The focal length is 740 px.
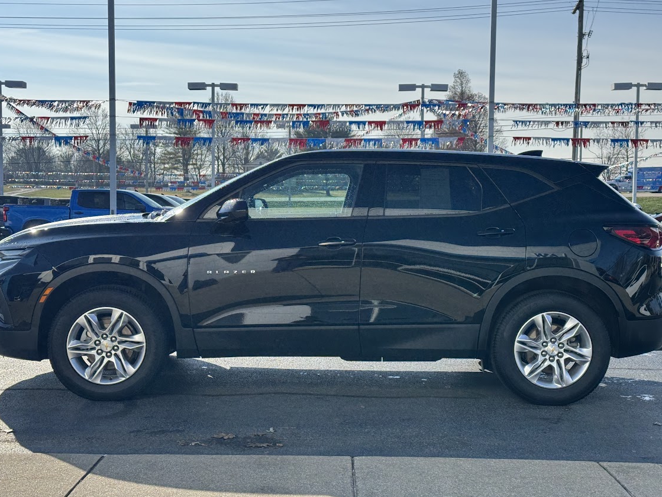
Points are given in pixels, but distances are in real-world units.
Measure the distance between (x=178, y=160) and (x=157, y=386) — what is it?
3935 centimetres

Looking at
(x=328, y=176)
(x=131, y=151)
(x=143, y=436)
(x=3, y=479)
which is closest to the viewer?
(x=3, y=479)

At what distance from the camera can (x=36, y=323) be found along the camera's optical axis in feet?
17.4

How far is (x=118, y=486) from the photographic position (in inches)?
147

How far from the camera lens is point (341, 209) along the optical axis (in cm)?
537

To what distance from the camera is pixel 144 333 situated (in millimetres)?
5261

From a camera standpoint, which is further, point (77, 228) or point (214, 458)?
point (77, 228)

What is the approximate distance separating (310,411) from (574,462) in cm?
186

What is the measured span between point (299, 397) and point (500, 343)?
61.3 inches

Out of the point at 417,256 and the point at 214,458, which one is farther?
the point at 417,256

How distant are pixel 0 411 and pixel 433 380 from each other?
3.32 meters

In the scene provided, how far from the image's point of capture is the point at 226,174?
36659mm

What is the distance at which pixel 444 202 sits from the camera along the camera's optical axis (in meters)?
5.38

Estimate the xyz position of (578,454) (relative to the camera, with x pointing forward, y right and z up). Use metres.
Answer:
(4.36, 1.46, -1.22)

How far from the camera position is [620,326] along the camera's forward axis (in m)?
5.33

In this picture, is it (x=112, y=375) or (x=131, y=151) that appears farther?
(x=131, y=151)

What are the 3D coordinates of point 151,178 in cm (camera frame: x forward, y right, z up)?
(4518, -1106, 433)

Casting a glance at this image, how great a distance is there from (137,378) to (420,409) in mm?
2045

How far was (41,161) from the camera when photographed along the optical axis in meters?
48.9

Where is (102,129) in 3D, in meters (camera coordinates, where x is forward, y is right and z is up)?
(41.36, -12.89, 6.69)

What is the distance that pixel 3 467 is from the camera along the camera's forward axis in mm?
3998

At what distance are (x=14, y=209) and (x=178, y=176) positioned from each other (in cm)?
1936

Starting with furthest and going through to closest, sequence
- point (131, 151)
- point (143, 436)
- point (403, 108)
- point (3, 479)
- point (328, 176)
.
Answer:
point (131, 151) > point (403, 108) > point (328, 176) > point (143, 436) > point (3, 479)
